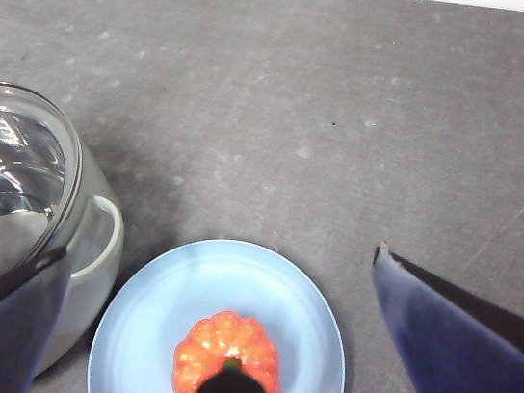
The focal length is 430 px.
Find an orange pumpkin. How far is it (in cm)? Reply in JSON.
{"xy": [225, 338], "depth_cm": 31.4}
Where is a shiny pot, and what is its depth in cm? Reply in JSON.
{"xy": [7, 189], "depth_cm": 42.8}
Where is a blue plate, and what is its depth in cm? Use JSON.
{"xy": [201, 278], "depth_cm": 40.0}
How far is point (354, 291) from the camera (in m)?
0.39
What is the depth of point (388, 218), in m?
0.43
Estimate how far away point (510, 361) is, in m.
0.08
